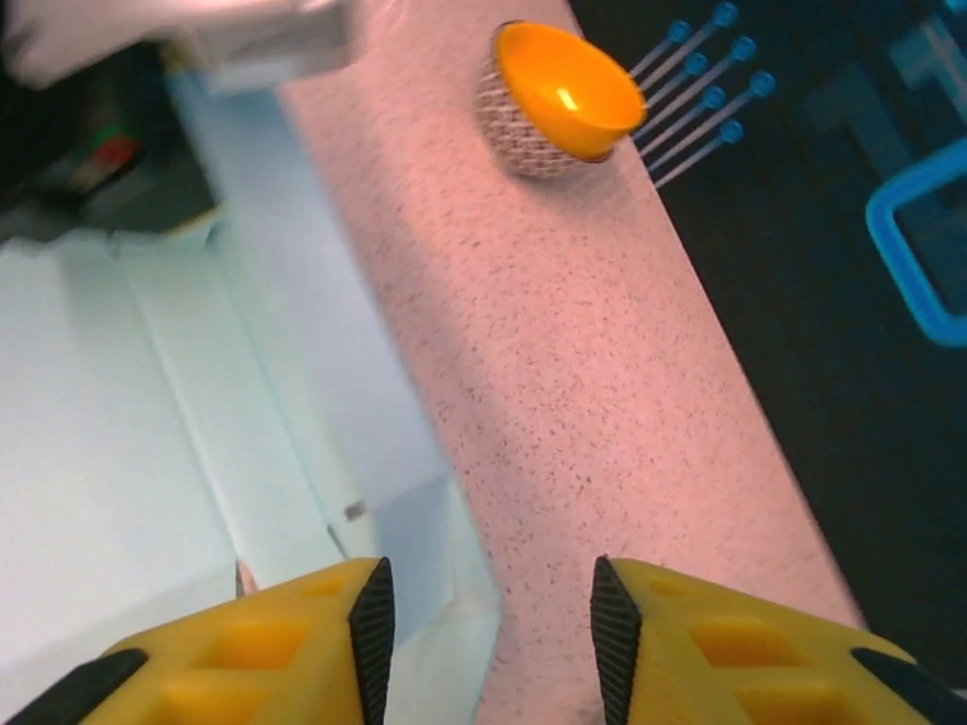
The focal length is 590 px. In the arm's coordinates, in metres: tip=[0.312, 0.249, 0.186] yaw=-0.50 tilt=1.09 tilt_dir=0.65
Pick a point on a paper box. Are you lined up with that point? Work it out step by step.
Paper box: at (136, 453)
Where the gripper would land, going straight down: (203, 642)
Offset right in the image ≈ -0.039 m
Offset up in the image ≈ 0.067 m
Image right, in the arm's axes = (cos(yaw), sin(yaw)) = (cos(-0.50), sin(-0.50)) = (0.878, -0.479)
Image up, in the arm's axes = (-sin(yaw), cos(yaw)) = (0.479, 0.878)
Move = offset right * image right + offset up * image up = -0.039 * (0.878, -0.479) + 0.067 * (0.479, 0.878) = (-0.002, 0.078) m
Target = tip + move = (0.312, 0.249) + (-0.002, 0.078) = (0.310, 0.327) m
Distance to move = sqrt((-0.002)^2 + 0.078^2) = 0.078 m
Lined up (within 0.02 m)? 0.078 >= 0.02, so no
